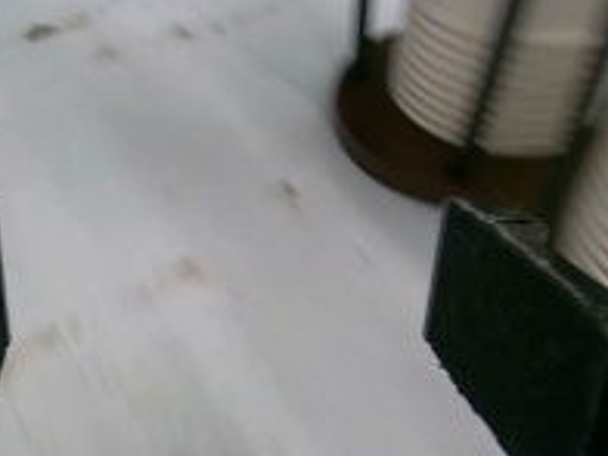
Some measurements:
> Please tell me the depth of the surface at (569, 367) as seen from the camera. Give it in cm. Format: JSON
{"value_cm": 8.6}
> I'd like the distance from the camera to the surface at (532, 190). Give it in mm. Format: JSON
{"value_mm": 238}
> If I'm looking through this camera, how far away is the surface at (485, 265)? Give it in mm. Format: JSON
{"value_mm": 104}
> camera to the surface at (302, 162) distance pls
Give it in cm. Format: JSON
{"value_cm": 26.4}
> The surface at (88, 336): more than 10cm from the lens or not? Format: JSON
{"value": true}
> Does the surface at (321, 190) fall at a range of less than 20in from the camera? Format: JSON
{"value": true}
